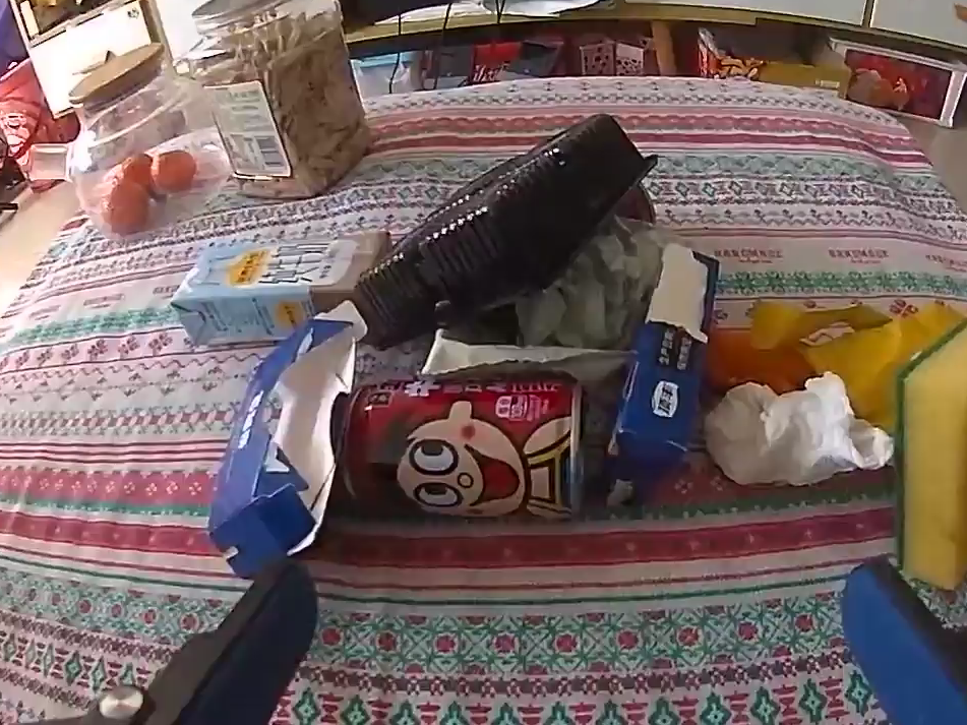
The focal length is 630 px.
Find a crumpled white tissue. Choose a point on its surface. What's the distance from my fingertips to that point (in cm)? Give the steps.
Where the fingertips would meet: pixel (576, 553), depth ≈ 13.1 cm
Crumpled white tissue: pixel (791, 431), depth ≈ 21.2 cm
Ahead = object depth - fingertip depth = 21.2 - 13.1 = 8.1 cm
Right of the fingertips ≈ 7.6 cm
Down from the fingertips ≈ -2.0 cm
Distance = √(ahead² + right² + down²) = √(8.1² + 7.6² + (-2.0)²) = 11.3 cm
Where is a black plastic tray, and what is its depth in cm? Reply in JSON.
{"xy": [507, 228], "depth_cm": 20.0}
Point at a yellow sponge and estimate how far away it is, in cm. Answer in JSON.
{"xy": [965, 446], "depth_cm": 16.9}
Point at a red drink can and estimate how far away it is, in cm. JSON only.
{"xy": [466, 444], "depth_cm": 20.8}
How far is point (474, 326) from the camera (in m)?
0.242
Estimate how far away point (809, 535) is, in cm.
23.0
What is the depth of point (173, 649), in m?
0.196
